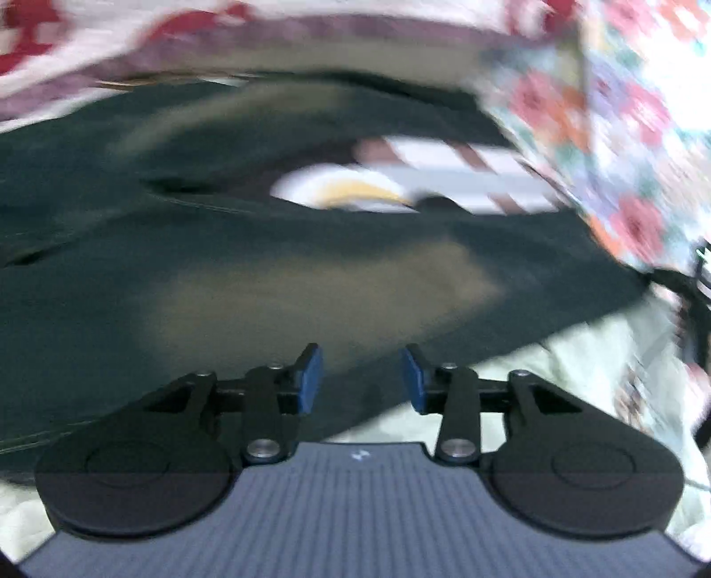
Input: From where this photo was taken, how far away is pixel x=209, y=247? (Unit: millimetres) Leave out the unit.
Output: 279
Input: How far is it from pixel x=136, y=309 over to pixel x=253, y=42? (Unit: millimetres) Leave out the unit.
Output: 450
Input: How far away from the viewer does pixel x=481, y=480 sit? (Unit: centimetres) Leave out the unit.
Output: 5.2
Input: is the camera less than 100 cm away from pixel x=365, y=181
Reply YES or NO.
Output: YES
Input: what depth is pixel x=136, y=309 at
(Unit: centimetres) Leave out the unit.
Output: 22.5
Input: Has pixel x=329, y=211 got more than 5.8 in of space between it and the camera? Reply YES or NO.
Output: YES
